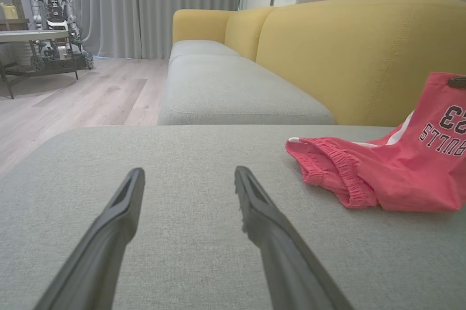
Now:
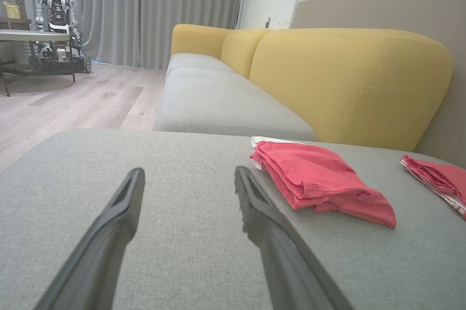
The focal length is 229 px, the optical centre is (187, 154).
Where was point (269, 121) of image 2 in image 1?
[281, 106]
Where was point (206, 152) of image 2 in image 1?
[215, 146]
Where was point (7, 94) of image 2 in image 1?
[11, 96]
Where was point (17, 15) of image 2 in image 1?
[14, 16]
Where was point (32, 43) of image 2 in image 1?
[33, 43]
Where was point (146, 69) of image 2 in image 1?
[148, 60]
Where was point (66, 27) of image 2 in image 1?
[65, 24]
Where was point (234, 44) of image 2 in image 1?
[237, 25]
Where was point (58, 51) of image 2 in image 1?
[58, 48]
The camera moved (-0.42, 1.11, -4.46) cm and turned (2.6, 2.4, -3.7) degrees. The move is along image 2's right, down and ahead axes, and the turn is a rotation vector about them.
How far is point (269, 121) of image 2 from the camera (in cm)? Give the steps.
In image 1: (281, 106)
Lens distortion: small
Corrected for the turn = (281, 106) rotated by (-2.6, -2.4, 3.7) degrees = (272, 123)
Shift in x = 272 - 269 = 3 px, too small to triangulate
Depth by eye ~ 77.9 cm
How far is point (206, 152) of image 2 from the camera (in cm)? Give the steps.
In image 1: (215, 146)
Lens distortion: small
Corrected for the turn = (215, 146) rotated by (-2.6, -2.4, 3.7) degrees = (205, 158)
Shift in y = 158 - 152 = 6 px, too small to triangulate
Depth by eye ~ 45.5 cm
